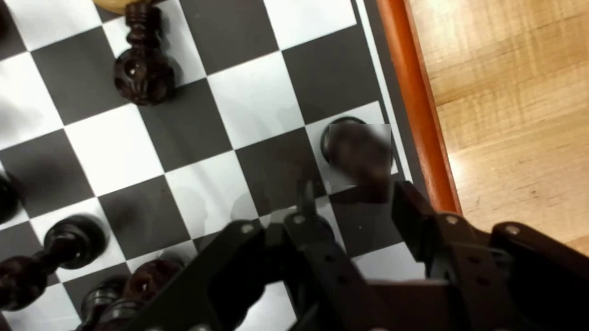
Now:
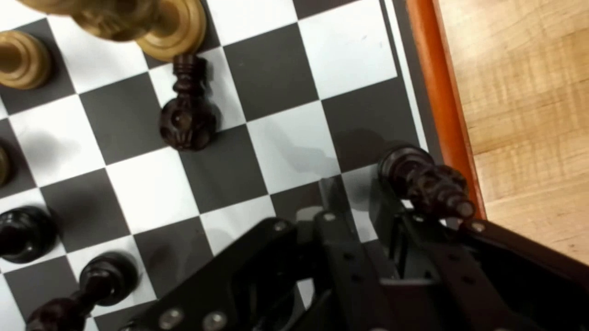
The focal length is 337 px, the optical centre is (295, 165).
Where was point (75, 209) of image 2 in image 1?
[35, 173]
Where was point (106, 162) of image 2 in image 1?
[65, 123]
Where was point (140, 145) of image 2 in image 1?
[98, 104]
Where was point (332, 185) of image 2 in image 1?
[296, 138]
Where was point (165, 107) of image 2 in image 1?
[119, 58]
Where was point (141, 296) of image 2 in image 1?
[109, 259]
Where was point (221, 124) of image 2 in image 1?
[180, 78]
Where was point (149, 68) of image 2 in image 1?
[102, 21]
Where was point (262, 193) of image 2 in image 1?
[226, 148]
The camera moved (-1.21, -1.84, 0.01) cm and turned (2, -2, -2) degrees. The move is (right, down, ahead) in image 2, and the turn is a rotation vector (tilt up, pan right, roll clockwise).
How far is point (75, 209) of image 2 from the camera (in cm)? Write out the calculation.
Same point in image 1: (35, 173)
Lens distortion: small
Corrected for the turn = (35, 173) rotated by (-2, 2, 2) degrees = (53, 176)
Parallax in y = 176 − 209 = -33 px
Pixels from centre = 176 − 165 = 11 px
Depth = (focal length × move down − pixels from centre × move ahead) / parallax = (337 × (-1.84) − 11 × 0.01) / (-33) = (-620.08 − 0.11) / (-33) = -620.19 / (-33) = 18.8 cm
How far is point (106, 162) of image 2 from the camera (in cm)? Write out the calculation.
Same point in image 1: (65, 123)
Lens distortion: small
Corrected for the turn = (65, 123) rotated by (-2, 2, 2) degrees = (84, 128)
Parallax in y = 128 − 162 = -34 px
Pixels from centre = 128 − 165 = -37 px
Depth = (focal length × move down − pixels from centre × move ahead) / parallax = (337 × (-1.84) − (-37) × 0.01) / (-34) = (-620.08 − (-0.37)) / (-34) = -619.71 / (-34) = 18.2 cm
